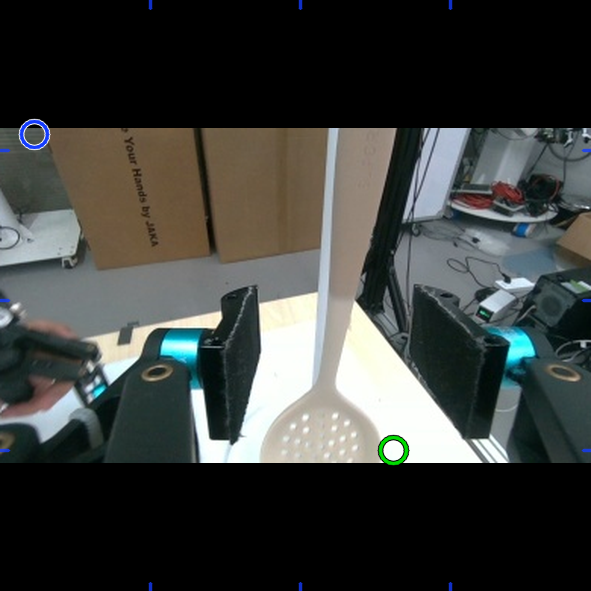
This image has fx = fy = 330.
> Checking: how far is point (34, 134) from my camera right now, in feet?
7
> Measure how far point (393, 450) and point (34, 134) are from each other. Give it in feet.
9
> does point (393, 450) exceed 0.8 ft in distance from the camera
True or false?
true
